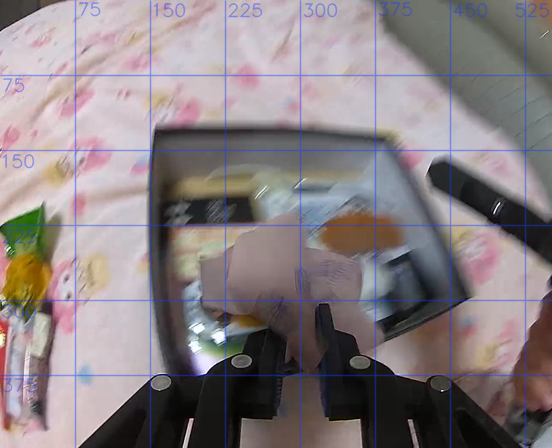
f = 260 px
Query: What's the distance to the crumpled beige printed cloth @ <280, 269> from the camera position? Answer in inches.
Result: 4.7
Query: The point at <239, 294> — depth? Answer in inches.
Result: 4.5
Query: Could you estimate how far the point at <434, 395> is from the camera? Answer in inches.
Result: 2.1
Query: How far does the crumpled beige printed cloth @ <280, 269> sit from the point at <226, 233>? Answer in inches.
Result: 6.0
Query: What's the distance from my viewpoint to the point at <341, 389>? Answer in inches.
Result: 2.6
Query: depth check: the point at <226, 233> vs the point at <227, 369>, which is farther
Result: point at <226, 233>
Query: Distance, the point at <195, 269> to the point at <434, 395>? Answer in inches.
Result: 8.7
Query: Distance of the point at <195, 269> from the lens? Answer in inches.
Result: 9.4
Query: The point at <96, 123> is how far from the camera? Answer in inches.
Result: 12.5
